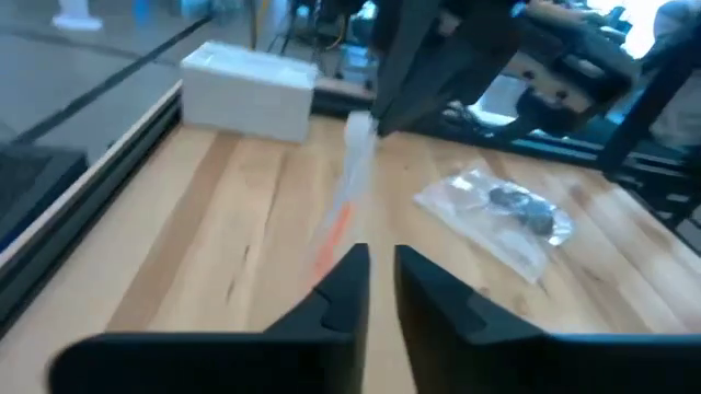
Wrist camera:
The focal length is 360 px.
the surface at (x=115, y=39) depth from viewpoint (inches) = 99.6
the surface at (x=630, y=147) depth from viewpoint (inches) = 24.5
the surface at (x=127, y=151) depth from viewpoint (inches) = 14.0
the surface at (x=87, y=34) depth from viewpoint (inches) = 97.7
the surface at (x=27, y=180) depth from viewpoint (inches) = 20.4
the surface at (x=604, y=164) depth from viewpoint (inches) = 25.4
